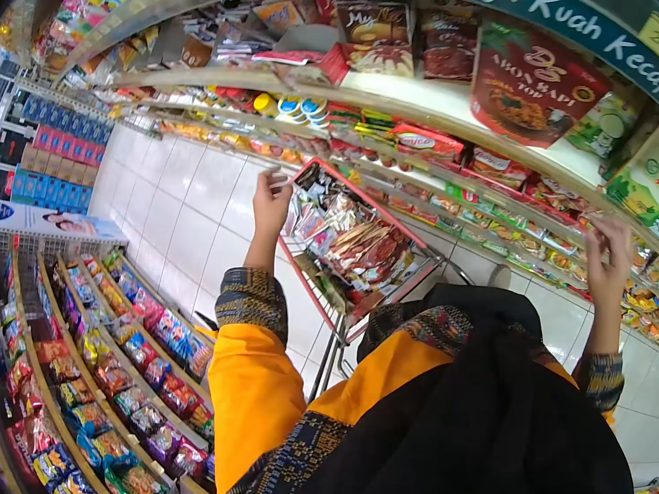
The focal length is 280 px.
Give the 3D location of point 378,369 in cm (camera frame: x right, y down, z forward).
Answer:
(4.2, 11.0, 22.5)

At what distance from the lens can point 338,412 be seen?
0.192 metres

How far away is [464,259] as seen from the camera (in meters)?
1.129

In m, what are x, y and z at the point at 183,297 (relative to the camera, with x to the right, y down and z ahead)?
(-0.979, 0.330, 1.623)

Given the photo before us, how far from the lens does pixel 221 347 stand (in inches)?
12.17

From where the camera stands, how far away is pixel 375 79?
0.353 m

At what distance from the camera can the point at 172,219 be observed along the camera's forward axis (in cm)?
177.3

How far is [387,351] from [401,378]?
3.9 cm

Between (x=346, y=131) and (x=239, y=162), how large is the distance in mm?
1163

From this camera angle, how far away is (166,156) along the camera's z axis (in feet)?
6.271

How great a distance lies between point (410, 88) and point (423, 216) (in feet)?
2.412

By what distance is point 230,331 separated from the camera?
31.4 centimetres

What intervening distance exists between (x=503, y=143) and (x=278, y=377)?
392 millimetres

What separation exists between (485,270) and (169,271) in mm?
1988

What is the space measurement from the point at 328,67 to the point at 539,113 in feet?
0.907

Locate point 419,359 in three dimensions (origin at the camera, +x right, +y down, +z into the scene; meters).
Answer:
(0.080, 0.104, 0.226)

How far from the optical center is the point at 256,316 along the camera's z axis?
333mm

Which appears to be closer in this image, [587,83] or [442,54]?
[587,83]

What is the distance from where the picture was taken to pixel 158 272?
1820mm
